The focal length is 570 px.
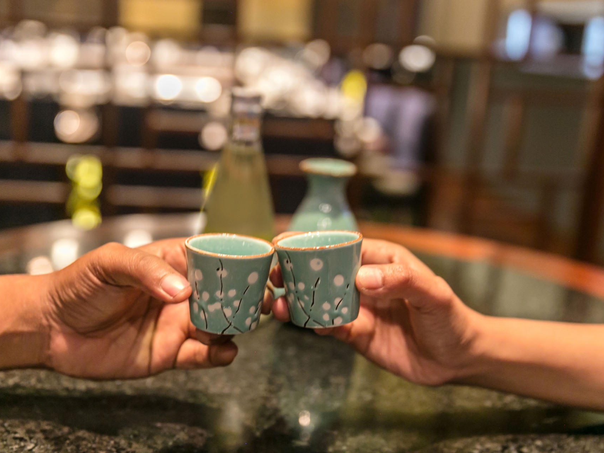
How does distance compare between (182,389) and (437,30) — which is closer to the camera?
(182,389)

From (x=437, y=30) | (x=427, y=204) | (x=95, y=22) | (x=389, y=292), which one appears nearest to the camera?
(x=389, y=292)

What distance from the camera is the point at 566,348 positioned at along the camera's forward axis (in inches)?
26.1

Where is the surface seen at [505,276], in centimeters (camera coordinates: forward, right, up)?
(118, 42, -10)

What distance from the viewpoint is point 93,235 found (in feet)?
3.98

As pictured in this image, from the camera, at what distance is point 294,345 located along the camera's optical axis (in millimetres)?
801

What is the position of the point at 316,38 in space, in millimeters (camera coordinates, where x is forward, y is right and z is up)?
(2589, 68, 851)

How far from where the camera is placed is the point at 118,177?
2.73 m

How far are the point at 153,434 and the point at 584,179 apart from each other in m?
2.72

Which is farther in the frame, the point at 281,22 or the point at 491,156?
the point at 491,156

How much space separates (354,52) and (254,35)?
0.47m

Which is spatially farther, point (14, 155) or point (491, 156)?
point (491, 156)

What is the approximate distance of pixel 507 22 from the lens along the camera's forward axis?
4.00 m

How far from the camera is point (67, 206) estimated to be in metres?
2.69

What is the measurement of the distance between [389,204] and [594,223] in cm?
107

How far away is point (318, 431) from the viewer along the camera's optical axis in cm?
58

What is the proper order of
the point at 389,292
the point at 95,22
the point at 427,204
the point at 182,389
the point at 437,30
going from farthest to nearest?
the point at 437,30 → the point at 427,204 → the point at 95,22 → the point at 182,389 → the point at 389,292

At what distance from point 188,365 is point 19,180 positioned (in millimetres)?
2364

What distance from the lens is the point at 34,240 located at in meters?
1.17

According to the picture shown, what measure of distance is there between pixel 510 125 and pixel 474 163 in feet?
0.90

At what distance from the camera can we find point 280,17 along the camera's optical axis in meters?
3.23

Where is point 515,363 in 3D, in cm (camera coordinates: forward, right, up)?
(66, 25, -16)

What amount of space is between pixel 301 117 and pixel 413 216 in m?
0.92
